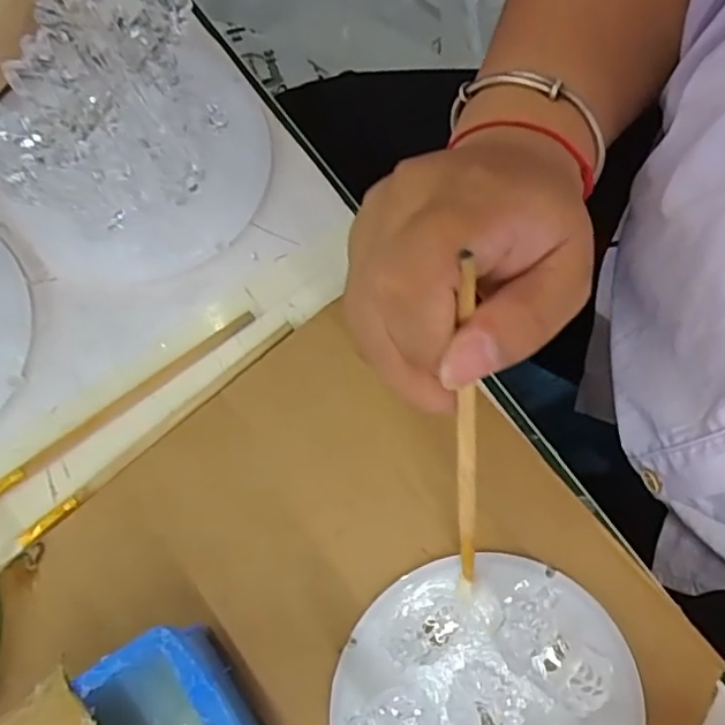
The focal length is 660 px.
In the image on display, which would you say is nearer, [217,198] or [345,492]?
[345,492]

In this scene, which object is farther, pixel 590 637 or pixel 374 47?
pixel 374 47

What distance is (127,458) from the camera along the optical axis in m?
0.316

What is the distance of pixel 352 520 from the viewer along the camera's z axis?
0.993ft

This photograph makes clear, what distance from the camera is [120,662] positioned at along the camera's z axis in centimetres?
24.4

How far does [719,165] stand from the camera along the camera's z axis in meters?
0.214

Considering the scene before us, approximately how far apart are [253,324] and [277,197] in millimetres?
68

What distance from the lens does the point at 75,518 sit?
310mm

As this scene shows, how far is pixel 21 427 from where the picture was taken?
32.9cm

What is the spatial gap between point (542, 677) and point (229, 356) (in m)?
0.204

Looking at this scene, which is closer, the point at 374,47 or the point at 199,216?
the point at 199,216

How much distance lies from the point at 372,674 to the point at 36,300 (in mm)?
242

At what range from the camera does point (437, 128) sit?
478 mm

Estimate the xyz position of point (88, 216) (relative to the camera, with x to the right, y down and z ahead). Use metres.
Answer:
(-0.131, -0.069, 0.341)

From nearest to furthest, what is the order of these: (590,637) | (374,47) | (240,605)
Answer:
(590,637)
(240,605)
(374,47)

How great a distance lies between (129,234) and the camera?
1.121ft

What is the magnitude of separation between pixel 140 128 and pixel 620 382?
245mm

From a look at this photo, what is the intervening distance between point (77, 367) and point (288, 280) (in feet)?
0.360

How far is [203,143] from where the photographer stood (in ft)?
1.124

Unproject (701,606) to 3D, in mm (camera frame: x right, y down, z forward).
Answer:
(209, 151, 378)

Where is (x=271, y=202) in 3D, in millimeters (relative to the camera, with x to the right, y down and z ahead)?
(-45, -80, 348)

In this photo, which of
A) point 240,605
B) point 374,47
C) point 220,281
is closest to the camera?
point 240,605

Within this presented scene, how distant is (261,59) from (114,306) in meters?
0.537
